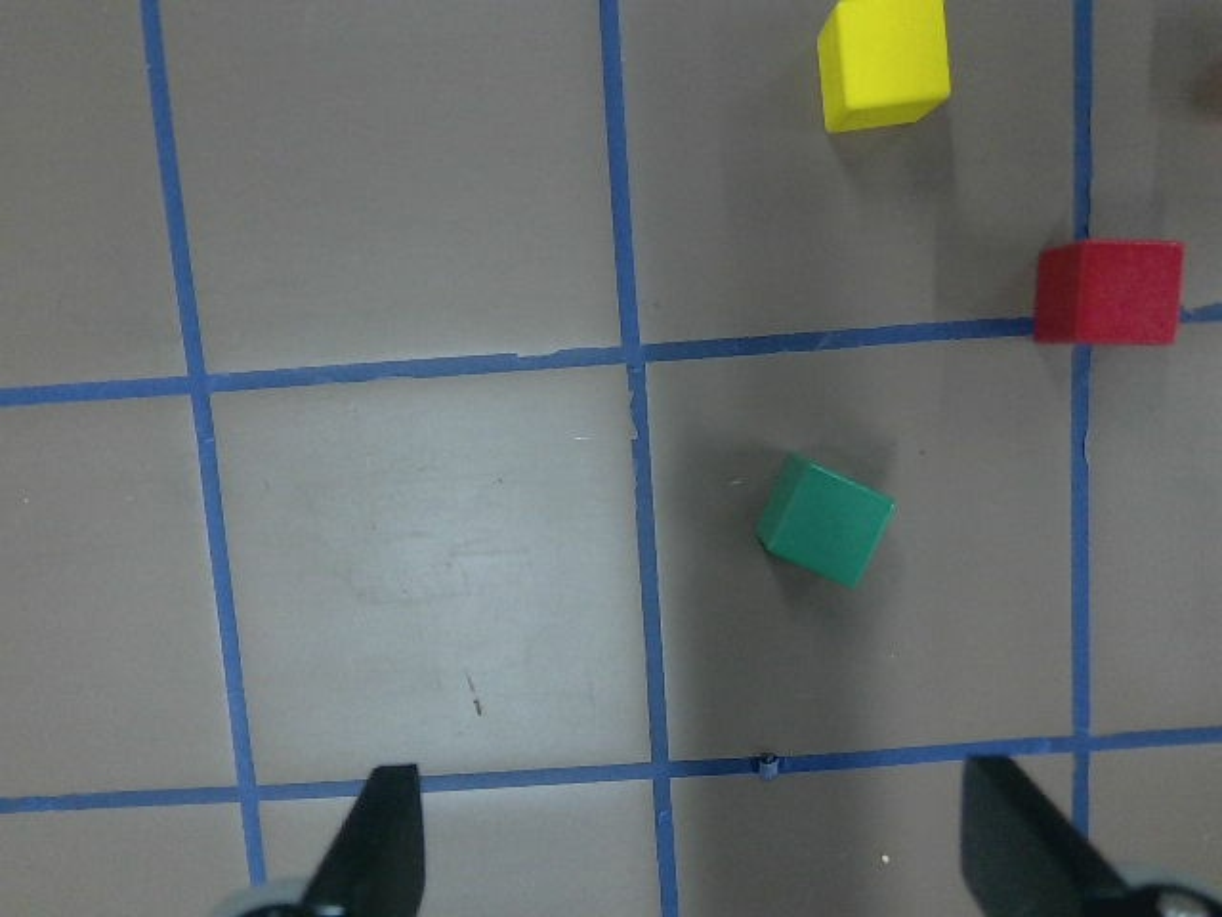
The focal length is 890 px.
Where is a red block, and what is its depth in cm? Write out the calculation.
Pixel: (1110, 291)
Endpoints: (1109, 241), (1109, 342)
Apparent size = 342 - 241 = 101 px
True size: about 4.8 cm
Distance = focal length * true size / apparent size = 890 * 4.8 / 101 = 42.3 cm
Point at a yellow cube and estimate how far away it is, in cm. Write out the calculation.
Pixel: (884, 58)
Endpoints: (819, 68), (947, 57)
Apparent size = sqrt((947 - 819)^2 + (68 - 57)^2) = 128 px
True size: about 5.9 cm
Distance = focal length * true size / apparent size = 890 * 5.9 / 128 = 41.0 cm
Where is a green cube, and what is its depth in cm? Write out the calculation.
Pixel: (825, 524)
Endpoints: (771, 498), (875, 546)
Apparent size = sqrt((875 - 771)^2 + (546 - 498)^2) = 115 px
True size: about 5.8 cm
Distance = focal length * true size / apparent size = 890 * 5.8 / 115 = 44.9 cm
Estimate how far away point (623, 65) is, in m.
0.446
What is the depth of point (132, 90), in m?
0.450
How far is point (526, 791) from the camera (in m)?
0.518
